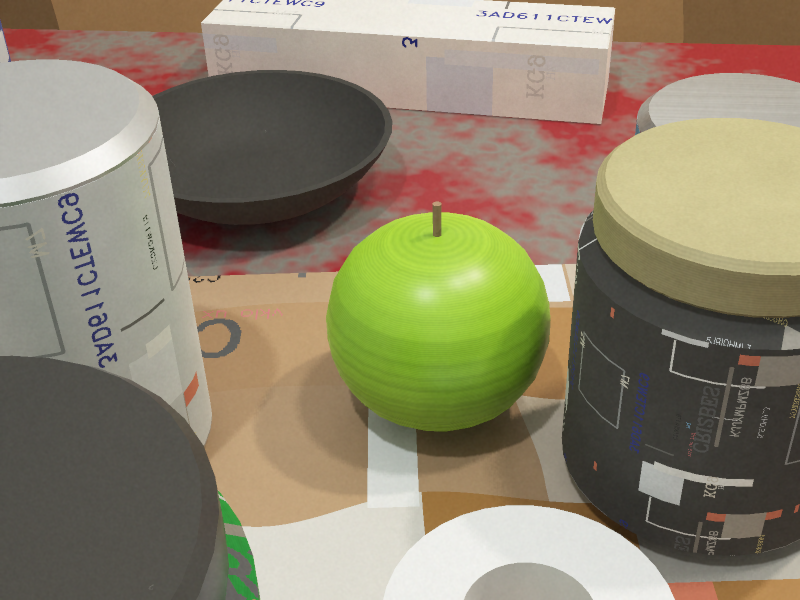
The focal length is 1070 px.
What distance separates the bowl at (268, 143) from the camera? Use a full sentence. The scene depth at the bowl at (268, 143) is 471 mm.
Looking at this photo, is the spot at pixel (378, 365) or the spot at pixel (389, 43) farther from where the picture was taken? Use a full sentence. Depth comparison of the spot at pixel (378, 365) and the spot at pixel (389, 43): the farther is the spot at pixel (389, 43).
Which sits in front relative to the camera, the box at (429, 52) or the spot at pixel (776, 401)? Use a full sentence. When the box at (429, 52) and the spot at pixel (776, 401) are compared by distance to the camera, the closer is the spot at pixel (776, 401).
